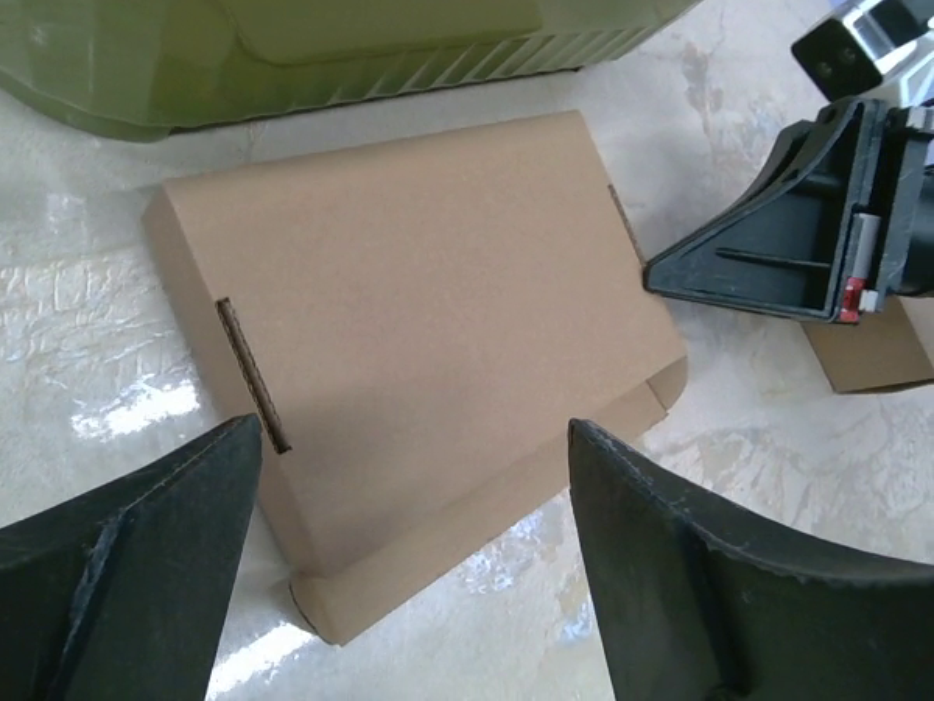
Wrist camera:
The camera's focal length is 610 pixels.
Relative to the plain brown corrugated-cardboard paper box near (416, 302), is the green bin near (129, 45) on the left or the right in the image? left
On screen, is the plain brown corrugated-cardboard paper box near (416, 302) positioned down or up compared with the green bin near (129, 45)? down
